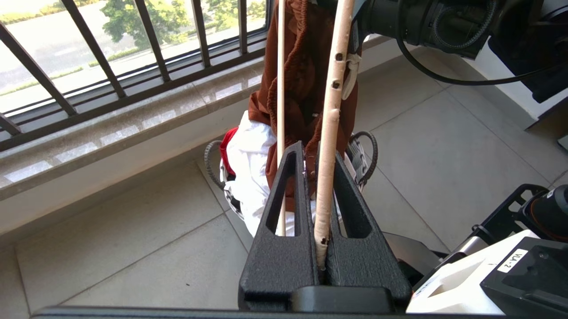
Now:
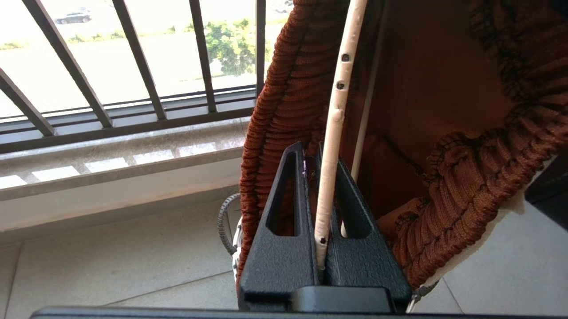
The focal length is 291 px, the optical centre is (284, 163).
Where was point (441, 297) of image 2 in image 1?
[387, 189]
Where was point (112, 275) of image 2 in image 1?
[115, 248]
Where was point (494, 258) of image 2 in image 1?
[419, 152]
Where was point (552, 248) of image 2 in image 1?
[457, 134]
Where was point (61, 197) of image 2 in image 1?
[44, 191]
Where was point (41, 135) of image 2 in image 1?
[8, 135]
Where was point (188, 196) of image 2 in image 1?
[162, 164]
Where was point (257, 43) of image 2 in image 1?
[193, 9]
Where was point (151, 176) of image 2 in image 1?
[126, 151]
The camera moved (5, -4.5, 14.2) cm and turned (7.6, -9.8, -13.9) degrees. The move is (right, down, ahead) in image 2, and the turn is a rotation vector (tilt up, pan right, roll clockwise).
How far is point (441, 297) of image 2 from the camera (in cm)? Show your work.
Same point in image 1: (387, 189)
Lens distortion: small
Corrected for the turn = (387, 189) rotated by (-7.6, 9.8, 13.9) degrees = (435, 265)
Disparity in y = 265 - 297 = -32 px
Pixels from centre = 265 - 163 = 102 px
Depth = (focal length * move down - pixels from centre * move ahead) / disparity = (291 * (-4.5) - 102 * 14.2) / (-32) = (-1309.5 - 1448.4) / (-32) = -2757.9 / (-32) = 86.2 cm
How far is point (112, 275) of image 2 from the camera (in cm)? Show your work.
Same point in image 1: (115, 248)
Lens distortion: small
Corrected for the turn = (115, 248) rotated by (-7.6, 9.8, 13.9) degrees = (152, 246)
Disparity in x = 152 - 112 = 40 px
Pixels from centre = 152 - 284 = -132 px
Depth = (focal length * move right - pixels from centre * move ahead) / disparity = (291 * 5 - (-132) * 14.2) / 40 = (1455 - (-1874.4)) / 40 = 3329.4 / 40 = 83.2 cm
